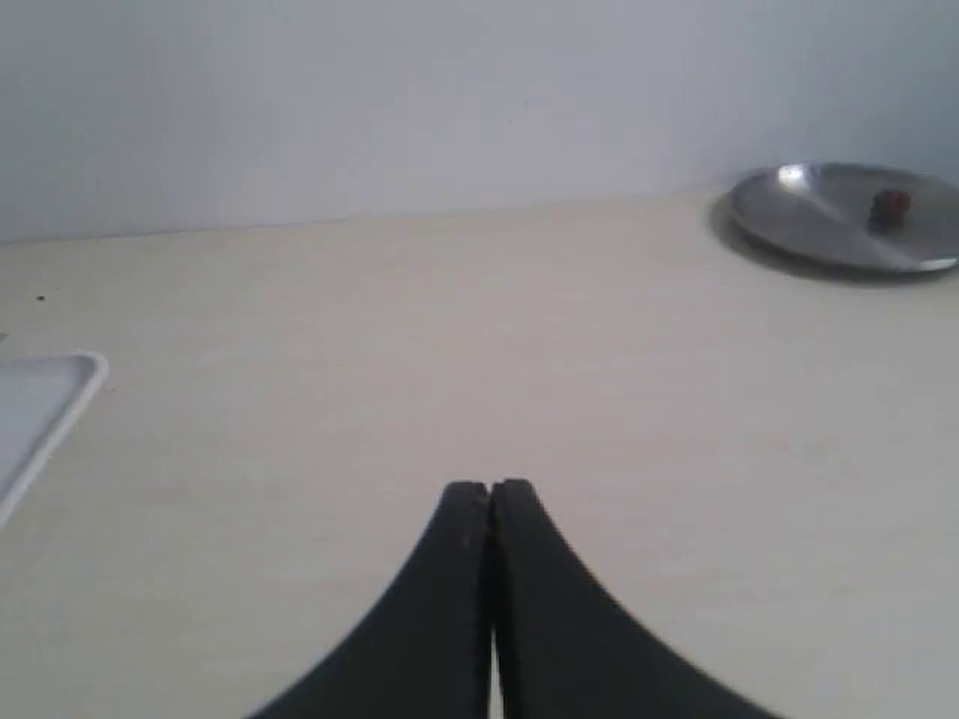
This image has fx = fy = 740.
Question: What direction, left or right, puts the gripper in line with the tray at 45,405?
Answer: left

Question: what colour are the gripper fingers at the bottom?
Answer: The gripper fingers are very dark, close to black.

Question: how far do the fingers have to go forward to get to the tray at 45,405
Answer: 12.1 inches

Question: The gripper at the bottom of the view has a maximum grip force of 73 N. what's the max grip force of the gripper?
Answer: 73 N

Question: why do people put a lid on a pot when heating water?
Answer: A lid traps heat and steam, so the water boils faster.

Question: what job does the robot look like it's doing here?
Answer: It looks like a tabletop pick-and-place job, probably involving the small item on the metal dish.

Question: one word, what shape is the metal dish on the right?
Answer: Round

